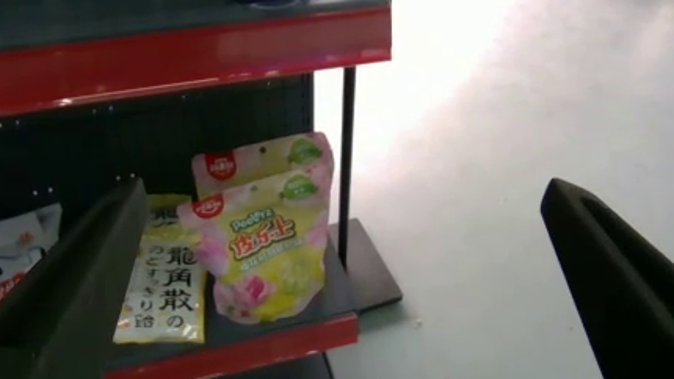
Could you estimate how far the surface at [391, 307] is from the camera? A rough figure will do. Around 137 cm.
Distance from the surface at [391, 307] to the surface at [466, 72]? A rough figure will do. Around 128 cm.
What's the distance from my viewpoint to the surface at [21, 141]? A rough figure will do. Around 71 cm.
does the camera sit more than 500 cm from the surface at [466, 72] No.
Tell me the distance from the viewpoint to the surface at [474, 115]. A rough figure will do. Around 206 cm.
